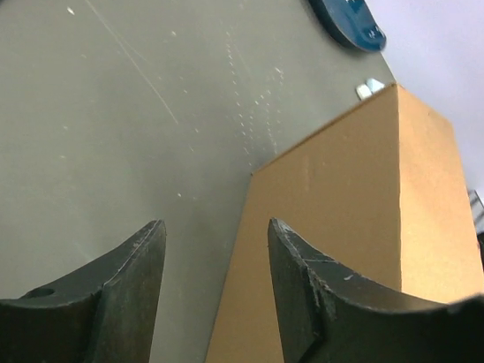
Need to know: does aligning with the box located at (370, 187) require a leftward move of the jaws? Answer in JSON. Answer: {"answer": false}
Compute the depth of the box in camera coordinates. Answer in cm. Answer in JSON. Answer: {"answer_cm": 21.7}
